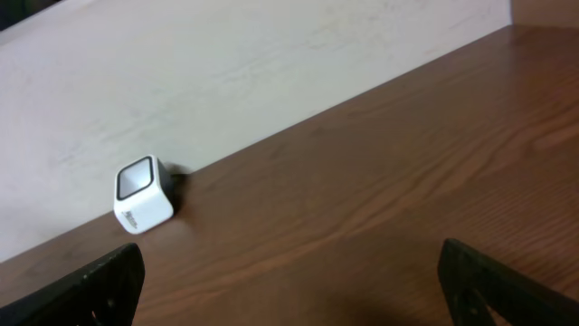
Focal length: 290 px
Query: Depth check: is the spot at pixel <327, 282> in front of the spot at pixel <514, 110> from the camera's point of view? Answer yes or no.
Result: yes
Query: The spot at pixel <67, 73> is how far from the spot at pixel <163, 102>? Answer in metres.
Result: 0.161 meters
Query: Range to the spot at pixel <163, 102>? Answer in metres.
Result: 0.552 meters
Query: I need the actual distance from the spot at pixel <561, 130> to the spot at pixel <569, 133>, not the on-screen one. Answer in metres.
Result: 0.008 meters
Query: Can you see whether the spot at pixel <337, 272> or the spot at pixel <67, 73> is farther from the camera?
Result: the spot at pixel <67, 73>
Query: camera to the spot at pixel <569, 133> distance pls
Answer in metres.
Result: 0.308 meters
